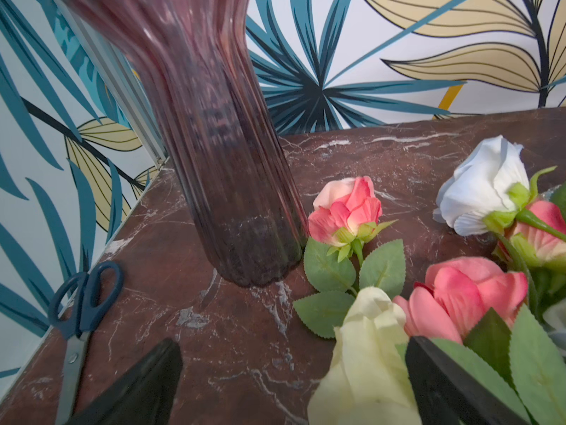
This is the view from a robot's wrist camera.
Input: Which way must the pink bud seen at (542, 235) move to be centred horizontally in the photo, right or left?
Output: left
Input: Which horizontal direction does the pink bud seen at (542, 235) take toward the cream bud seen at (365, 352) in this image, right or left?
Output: left
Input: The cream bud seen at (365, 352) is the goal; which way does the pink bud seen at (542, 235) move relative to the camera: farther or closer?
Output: closer
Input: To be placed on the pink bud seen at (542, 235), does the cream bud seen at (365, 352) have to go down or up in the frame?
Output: up
